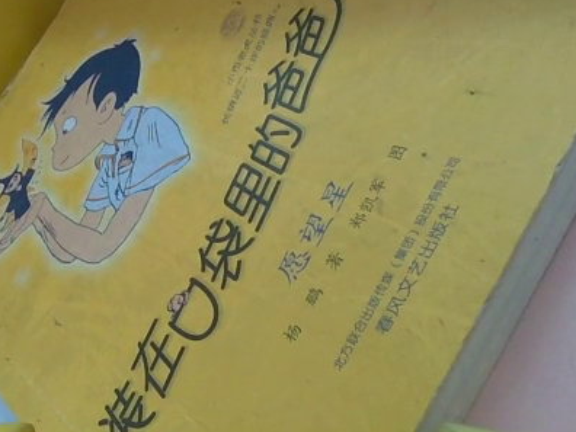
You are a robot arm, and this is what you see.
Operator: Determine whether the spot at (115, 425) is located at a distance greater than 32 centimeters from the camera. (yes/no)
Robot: no
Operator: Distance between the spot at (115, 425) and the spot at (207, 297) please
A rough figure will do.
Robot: about 4 centimeters
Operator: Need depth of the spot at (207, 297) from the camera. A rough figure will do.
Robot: about 13 centimeters
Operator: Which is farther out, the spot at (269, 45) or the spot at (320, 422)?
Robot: the spot at (269, 45)
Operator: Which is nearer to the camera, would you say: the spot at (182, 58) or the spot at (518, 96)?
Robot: the spot at (518, 96)
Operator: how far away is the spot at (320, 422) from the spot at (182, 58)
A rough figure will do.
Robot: about 12 centimeters
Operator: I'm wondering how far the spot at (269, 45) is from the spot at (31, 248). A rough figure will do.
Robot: about 10 centimeters
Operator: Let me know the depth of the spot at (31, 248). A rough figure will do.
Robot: about 17 centimeters
